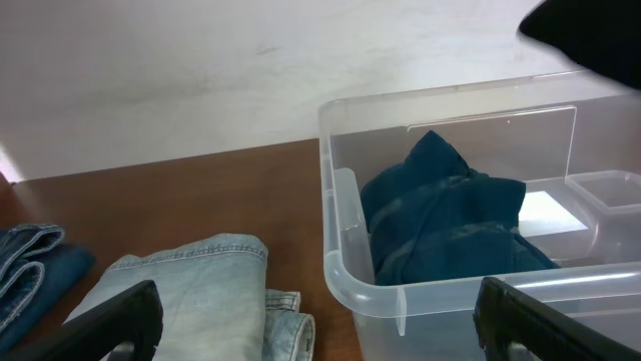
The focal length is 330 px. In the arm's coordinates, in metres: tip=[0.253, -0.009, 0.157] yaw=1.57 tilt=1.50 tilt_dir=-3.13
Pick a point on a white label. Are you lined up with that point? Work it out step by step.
White label: at (546, 210)
Spot straight below the gripper: below the image
Gap right in the image ≈ 0.235 m
Gap up in the image ≈ 0.235 m
Image right, in the arm's axes = (cos(yaw), sin(yaw)) = (cos(1.57), sin(1.57)) = (0.001, 1.000)
Image up, in the arm's axes = (-sin(yaw), cos(yaw)) = (-1.000, 0.001)
Move = gap right × image right + gap up × image up = 0.235 × (0.001, 1.000) + 0.235 × (-1.000, 0.001) = (-0.235, 0.235) m
Target = tip + move = (0.253, -0.009) + (-0.235, 0.235) = (0.018, 0.226) m
Length of the move = √((-0.235)² + 0.235²) = 0.332 m
Lined up (within 0.02 m)? 0.332 ≥ 0.02, so no
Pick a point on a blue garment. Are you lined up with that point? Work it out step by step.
Blue garment: at (440, 217)
Spot straight below the gripper: below the image
Gap right in the image ≈ 0.088 m
Gap up in the image ≈ 0.156 m
Image right, in the arm's axes = (cos(yaw), sin(yaw)) = (cos(1.57), sin(1.57)) = (0.001, 1.000)
Image up, in the arm's axes = (-sin(yaw), cos(yaw)) = (-1.000, 0.001)
Move = gap right × image right + gap up × image up = 0.088 × (0.001, 1.000) + 0.156 × (-1.000, 0.001) = (-0.156, 0.088) m
Target = tip + move = (0.253, -0.009) + (-0.156, 0.088) = (0.097, 0.079) m
Length of the move = √((-0.156)² + 0.088²) = 0.179 m
Lined up (within 0.02 m)? 0.179 ≥ 0.02, so no
